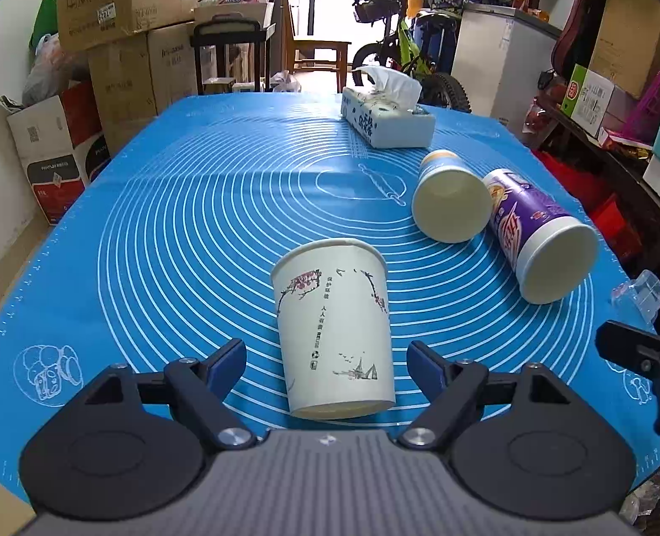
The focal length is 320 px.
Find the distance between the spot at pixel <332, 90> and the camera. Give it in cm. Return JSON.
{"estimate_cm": 182.5}

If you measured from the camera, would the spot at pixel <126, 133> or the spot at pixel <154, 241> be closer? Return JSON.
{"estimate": "spot at pixel <154, 241>"}

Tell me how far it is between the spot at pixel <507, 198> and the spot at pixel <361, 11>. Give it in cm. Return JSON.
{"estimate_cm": 140.6}

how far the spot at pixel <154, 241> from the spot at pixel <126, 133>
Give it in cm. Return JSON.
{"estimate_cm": 74.8}

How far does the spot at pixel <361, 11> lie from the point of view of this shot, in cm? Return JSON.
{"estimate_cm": 109.0}

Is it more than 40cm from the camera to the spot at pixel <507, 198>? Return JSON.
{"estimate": false}

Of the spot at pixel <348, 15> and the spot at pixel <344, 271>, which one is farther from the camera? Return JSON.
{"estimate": "spot at pixel <348, 15>"}

